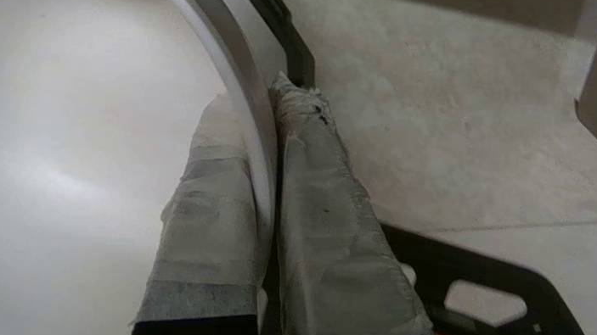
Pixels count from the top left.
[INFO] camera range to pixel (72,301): 14.7 centimetres
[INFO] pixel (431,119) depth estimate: 70.6 centimetres
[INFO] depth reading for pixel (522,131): 69.5 centimetres
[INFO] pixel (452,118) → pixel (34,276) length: 62.1 centimetres
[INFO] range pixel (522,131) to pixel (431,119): 10.3 centimetres
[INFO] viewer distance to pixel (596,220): 72.6 centimetres
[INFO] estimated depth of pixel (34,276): 14.4 centimetres
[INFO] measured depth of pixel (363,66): 69.1 centimetres
